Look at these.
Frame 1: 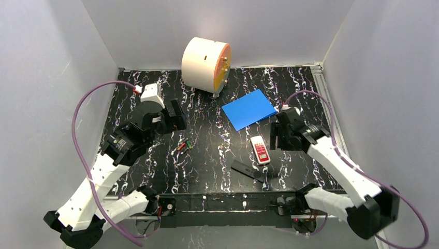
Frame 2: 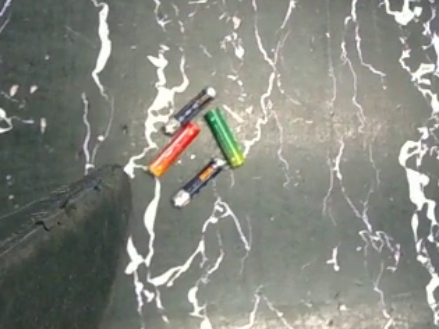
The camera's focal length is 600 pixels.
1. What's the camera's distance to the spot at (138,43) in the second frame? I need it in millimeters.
423 mm, roughly.
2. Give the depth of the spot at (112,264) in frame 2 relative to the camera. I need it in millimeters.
Estimated at 154 mm.
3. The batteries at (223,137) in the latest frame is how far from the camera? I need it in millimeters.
Estimated at 419 mm.
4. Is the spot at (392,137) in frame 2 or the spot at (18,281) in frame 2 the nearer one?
The spot at (18,281) in frame 2 is closer to the camera.
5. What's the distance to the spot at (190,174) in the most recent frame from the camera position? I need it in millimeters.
Roughly 423 mm.
